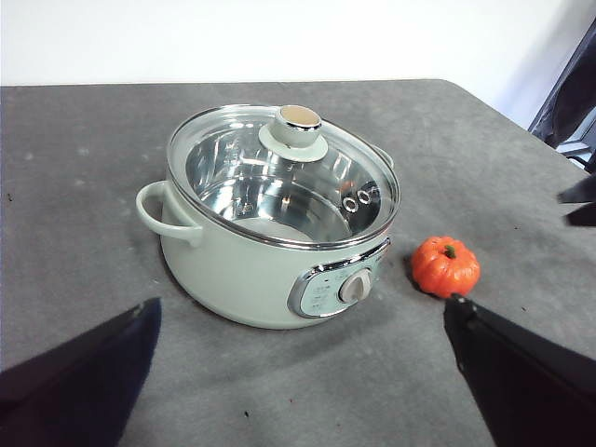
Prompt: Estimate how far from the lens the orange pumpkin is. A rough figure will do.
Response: roughly 51 cm

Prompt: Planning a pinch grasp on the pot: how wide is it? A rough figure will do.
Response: roughly 23 cm

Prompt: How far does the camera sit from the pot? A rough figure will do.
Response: roughly 55 cm

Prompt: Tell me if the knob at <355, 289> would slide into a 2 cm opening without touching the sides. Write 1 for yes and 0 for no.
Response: 0

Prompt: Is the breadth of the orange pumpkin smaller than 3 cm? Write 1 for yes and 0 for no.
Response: 0

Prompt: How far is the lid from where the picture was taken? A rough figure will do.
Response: roughly 40 cm

